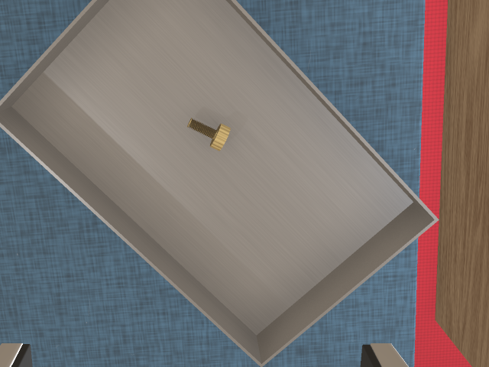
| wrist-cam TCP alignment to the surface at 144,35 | 37 mm left, 67 mm up |
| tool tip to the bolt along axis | 288 mm |
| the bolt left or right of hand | right |
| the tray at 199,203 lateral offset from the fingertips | 3 mm right |
